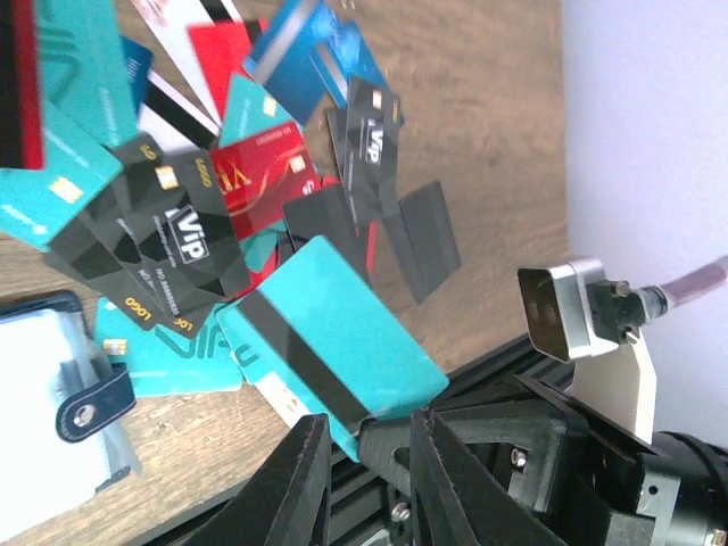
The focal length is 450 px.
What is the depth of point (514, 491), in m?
0.174
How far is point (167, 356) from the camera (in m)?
0.251
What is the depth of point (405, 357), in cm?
18.7
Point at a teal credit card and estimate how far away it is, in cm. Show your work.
Pixel: (84, 82)
Endpoints: (42, 80), (124, 63)
Size in the image = √((124 − 42)² + (80 − 63)²) = 84 px
Physical size ≈ 3.8 cm
Depth = focal length × physical size ÷ size in the image = 450 × 3.8 ÷ 84 = 20.4 cm
